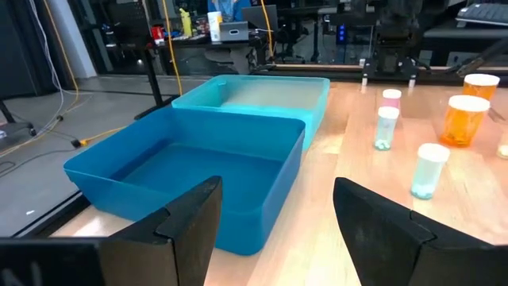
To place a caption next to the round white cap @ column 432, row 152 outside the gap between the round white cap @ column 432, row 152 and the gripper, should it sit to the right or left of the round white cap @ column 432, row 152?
Right.
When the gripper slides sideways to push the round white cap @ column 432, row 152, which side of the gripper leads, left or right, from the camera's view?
Right.
